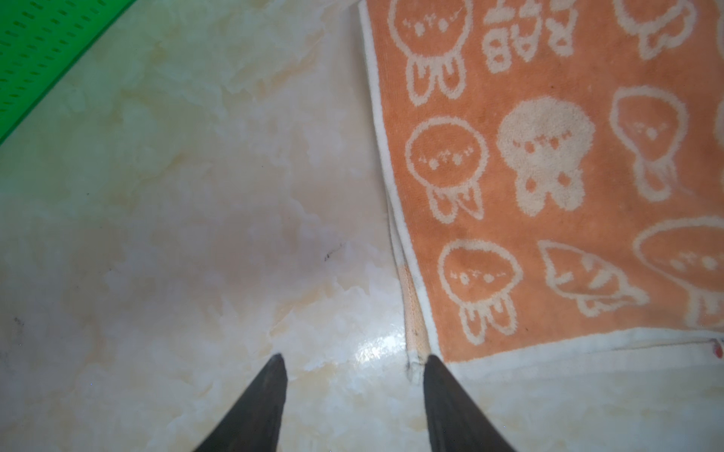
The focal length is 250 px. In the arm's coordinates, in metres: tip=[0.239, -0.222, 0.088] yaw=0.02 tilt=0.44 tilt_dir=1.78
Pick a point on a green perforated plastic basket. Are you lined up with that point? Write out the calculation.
Green perforated plastic basket: at (56, 41)
Spot straight below the gripper: (361, 297)
Gap right in the picture ≈ -0.208 m
Gap up in the picture ≈ 0.166 m
Picture right, in the arm's axes = (cos(yaw), sin(yaw)) = (cos(0.02), sin(0.02)) = (1.000, 0.020)
Picture up, in the arm's axes = (-sin(yaw), cos(yaw)) = (-0.020, 1.000)
Move = gap right * picture right + gap up * picture up = -0.208 * (1.000, 0.020) + 0.166 * (-0.020, 1.000) = (-0.211, 0.162) m
New position = tip + move = (0.239, -0.222) + (-0.211, 0.162) = (0.028, -0.060) m
Distance to move = sqrt((-0.211)^2 + 0.162^2) = 0.266 m
Lined up (within 0.02 m)? 0.266 >= 0.02, so no
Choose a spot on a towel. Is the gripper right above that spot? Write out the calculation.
Towel: at (549, 109)
Spot straight below the gripper: (361, 297)
Gap right in the picture ≈ 0.111 m
Gap up in the picture ≈ 0.113 m
Picture right, in the arm's axes = (cos(yaw), sin(yaw)) = (cos(0.02), sin(0.02)) = (1.000, 0.020)
Picture up, in the arm's axes = (-sin(yaw), cos(yaw)) = (-0.020, 1.000)
Move = gap right * picture right + gap up * picture up = 0.111 * (1.000, 0.020) + 0.113 * (-0.020, 1.000) = (0.109, 0.115) m
New position = tip + move = (0.239, -0.222) + (0.109, 0.115) = (0.348, -0.107) m
Distance to move = sqrt(0.109^2 + 0.115^2) = 0.158 m
Lined up (within 0.02 m)? 0.158 >= 0.02, so no
